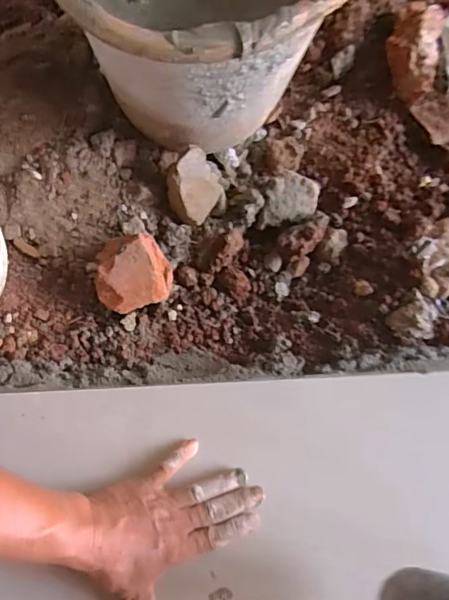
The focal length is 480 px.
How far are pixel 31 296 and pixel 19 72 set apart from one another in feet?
0.80

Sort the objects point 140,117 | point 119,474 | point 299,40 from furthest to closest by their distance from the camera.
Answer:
point 140,117 > point 299,40 > point 119,474

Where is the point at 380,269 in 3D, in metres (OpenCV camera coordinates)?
(0.164, -0.023, 0.553)

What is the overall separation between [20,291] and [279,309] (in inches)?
11.38

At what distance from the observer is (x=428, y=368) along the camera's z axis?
0.47 meters

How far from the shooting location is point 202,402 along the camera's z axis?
434mm

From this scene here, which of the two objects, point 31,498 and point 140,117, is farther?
point 140,117

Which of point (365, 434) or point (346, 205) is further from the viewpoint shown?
point (346, 205)

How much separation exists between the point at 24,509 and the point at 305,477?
0.24 metres

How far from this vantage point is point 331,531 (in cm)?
39.0

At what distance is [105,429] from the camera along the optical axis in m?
0.41

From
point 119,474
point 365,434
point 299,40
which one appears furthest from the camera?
point 299,40

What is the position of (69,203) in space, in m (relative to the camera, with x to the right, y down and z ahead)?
(-0.176, -0.099, 0.556)

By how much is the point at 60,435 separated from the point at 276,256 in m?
0.31

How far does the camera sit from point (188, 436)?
1.379 feet

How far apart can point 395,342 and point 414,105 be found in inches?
11.33

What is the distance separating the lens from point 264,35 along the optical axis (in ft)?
1.35

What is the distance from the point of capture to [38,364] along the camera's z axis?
1.487 ft

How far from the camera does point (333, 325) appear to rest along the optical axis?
533 mm

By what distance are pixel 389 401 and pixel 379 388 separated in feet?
0.05

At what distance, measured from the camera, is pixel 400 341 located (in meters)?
0.51

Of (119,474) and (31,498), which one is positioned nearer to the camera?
(31,498)

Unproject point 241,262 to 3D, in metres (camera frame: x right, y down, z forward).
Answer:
(0.016, -0.034, 0.572)
